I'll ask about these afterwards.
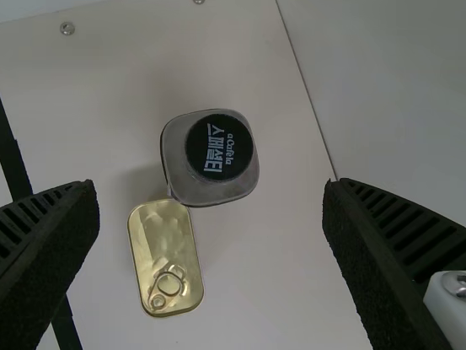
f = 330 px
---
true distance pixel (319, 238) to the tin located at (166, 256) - 7 inches.
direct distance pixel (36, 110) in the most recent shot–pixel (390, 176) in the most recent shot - 13 inches.
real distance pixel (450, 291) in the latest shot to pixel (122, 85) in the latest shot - 13 inches.
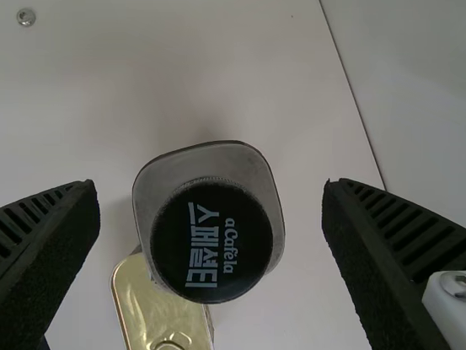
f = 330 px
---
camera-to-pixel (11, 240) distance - 3 inches.
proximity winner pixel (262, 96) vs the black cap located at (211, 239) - The black cap located at (211, 239).
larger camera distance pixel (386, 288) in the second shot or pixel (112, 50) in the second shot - Pixel (112, 50) in the second shot.
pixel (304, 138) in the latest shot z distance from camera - 11 inches.
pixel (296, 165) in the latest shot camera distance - 11 inches.
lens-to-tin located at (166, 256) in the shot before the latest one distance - 11 inches.
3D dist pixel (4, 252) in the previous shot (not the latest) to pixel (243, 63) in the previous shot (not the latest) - 13 inches.
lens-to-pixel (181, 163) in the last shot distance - 5 inches.
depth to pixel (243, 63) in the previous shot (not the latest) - 14 inches.
